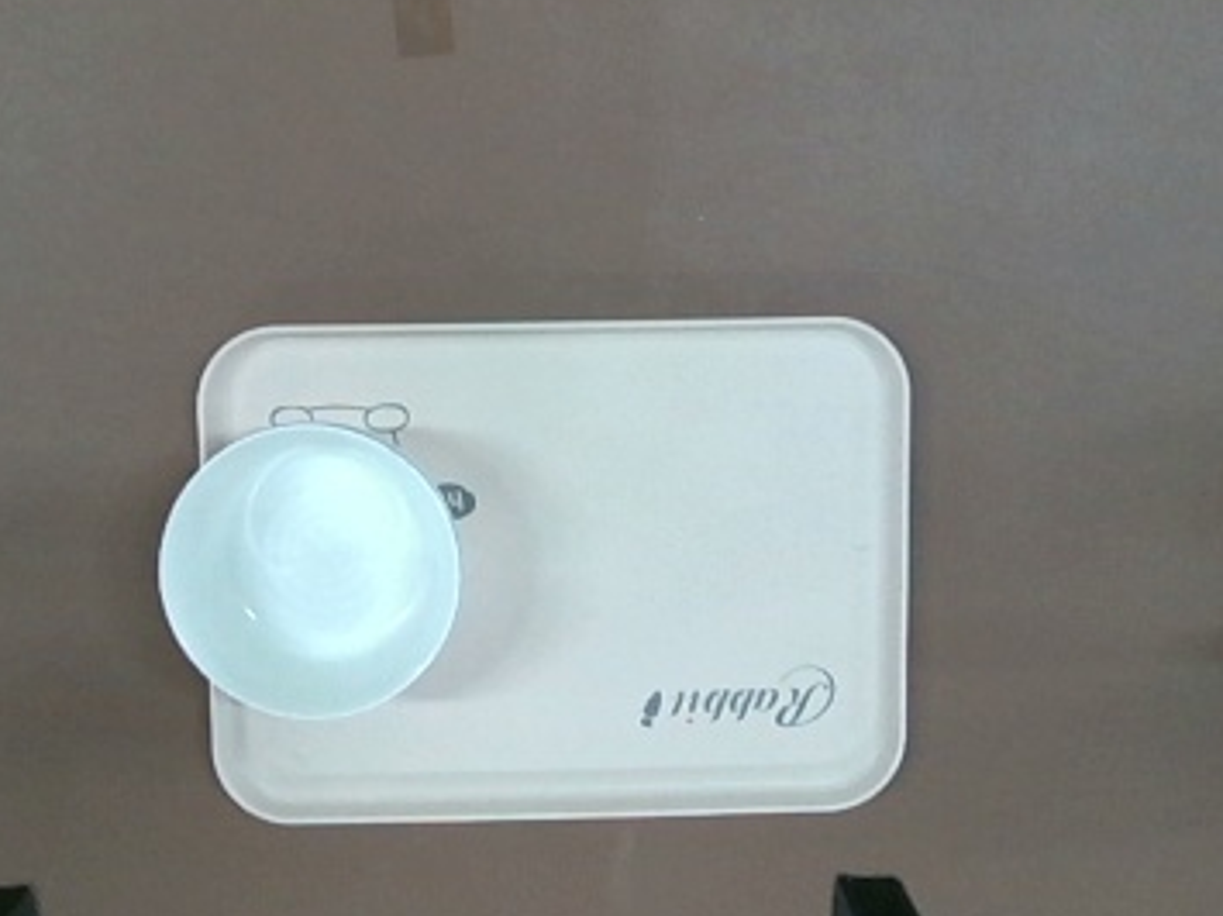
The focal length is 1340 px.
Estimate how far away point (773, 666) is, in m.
0.59
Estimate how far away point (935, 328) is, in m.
0.58
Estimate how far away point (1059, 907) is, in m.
0.61
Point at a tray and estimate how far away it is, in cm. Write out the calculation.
Position in the image: (673, 490)
Opposite edges: (553, 326), (562, 815)
Size in the image = sqrt((562 - 553)**2 + (815 - 326)**2) = 489 px
Real size ~ 21.8 cm
Distance = focal length * real size / size in the image = 1340 * 21.8 / 489 = 59.7 cm
